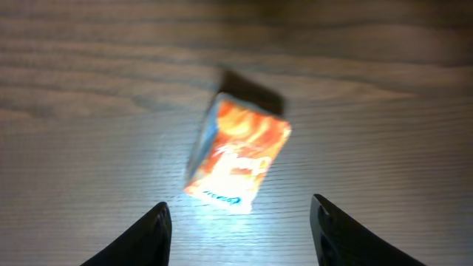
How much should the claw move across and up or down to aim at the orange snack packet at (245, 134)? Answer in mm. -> 7 to the right, 6 up
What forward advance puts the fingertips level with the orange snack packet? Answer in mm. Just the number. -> 67
